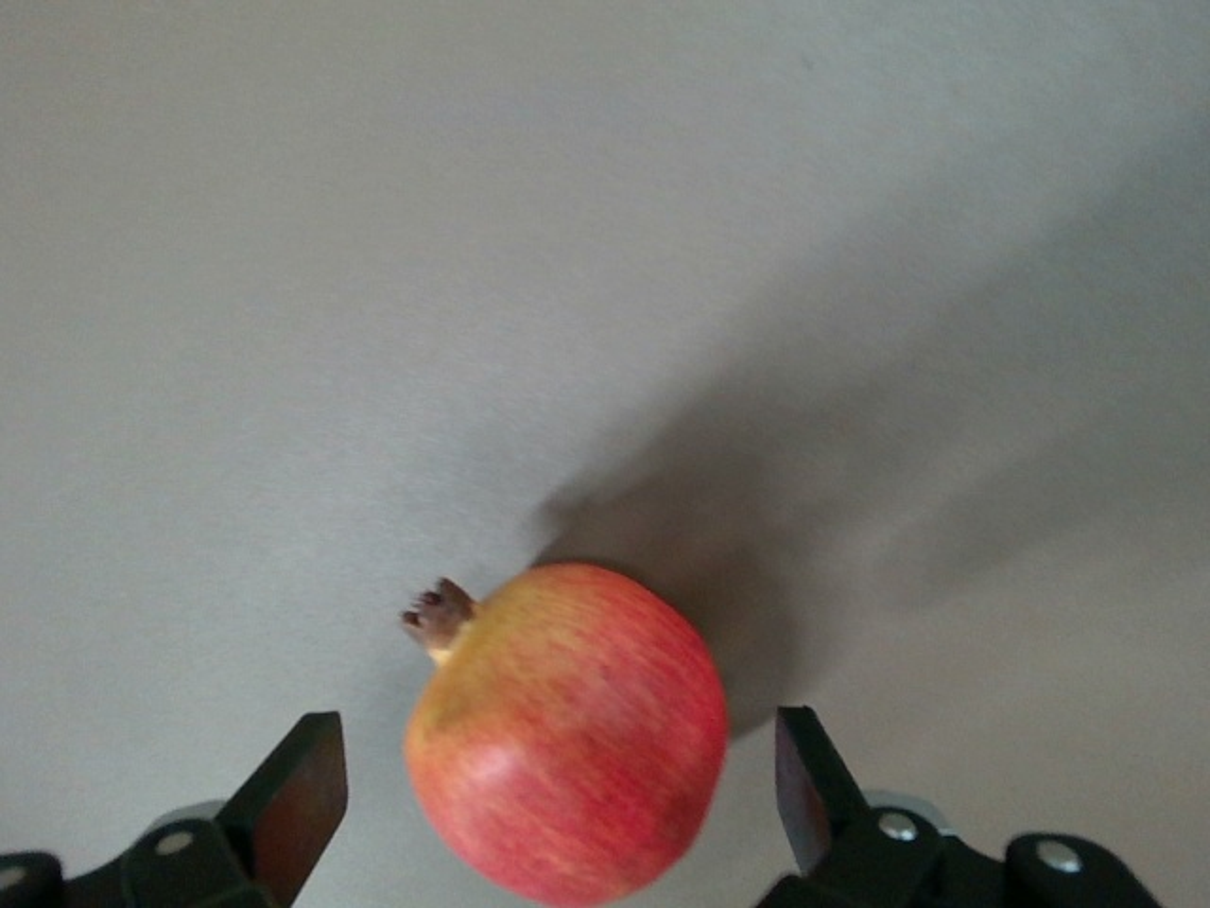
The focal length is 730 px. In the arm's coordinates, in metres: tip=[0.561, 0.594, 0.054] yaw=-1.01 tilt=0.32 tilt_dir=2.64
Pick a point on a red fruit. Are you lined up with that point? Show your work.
Red fruit: pixel (564, 742)
Spot straight below the gripper: (561, 723)
Offset right in the image ≈ 0.006 m
Offset up in the image ≈ 0.007 m (measured parallel to the ground, though from here the point appears below the landing spot)
Image right, in the arm's axes = (cos(yaw), sin(yaw)) = (cos(-1.01), sin(-1.01)) = (0.532, -0.847)
Image up, in the arm's axes = (-sin(yaw), cos(yaw)) = (0.847, 0.532)
Move = offset right × image right + offset up × image up = 0.006 × (0.532, -0.847) + 0.007 × (0.847, 0.532) = (0.009, -0.001) m
New position = tip + move = (0.561, 0.594) + (0.009, -0.001) = (0.570, 0.593) m
Distance to move = √(0.009² + (-0.001)²) = 0.009 m
Lined up (within 0.02 m)? 0.009 < 0.02, so yes
